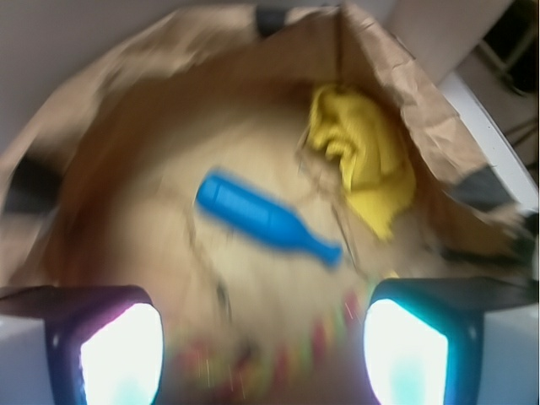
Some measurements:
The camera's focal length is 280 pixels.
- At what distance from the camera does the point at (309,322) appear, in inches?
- Depth: 7.6 in.
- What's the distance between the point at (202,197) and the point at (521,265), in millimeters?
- My estimate is 176 mm.
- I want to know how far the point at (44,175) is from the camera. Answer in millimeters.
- Looks like 140 mm.
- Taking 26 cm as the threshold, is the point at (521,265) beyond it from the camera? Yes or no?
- No.
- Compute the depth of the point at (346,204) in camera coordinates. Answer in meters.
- Approximately 0.215 m.
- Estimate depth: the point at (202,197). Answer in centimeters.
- 19.4 cm.
